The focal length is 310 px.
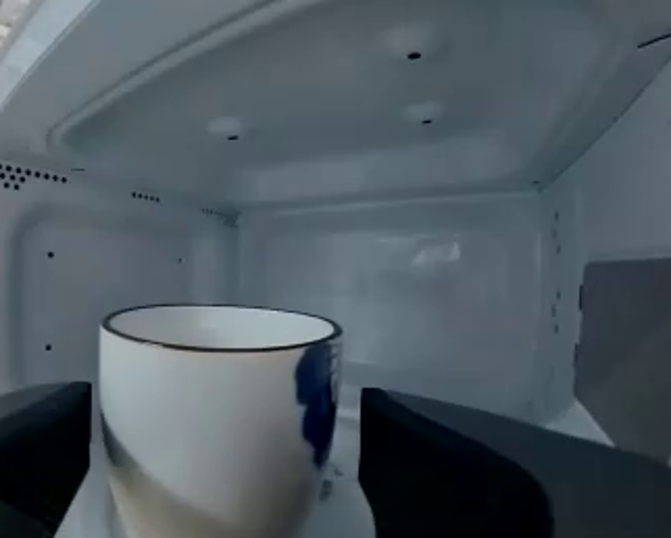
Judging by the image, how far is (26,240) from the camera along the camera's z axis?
0.429 feet

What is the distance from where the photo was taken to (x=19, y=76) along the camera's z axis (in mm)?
66

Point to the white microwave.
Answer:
(388, 259)

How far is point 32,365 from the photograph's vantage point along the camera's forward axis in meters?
0.13

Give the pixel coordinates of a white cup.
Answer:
[217,447]

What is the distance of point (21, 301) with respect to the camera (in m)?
0.13
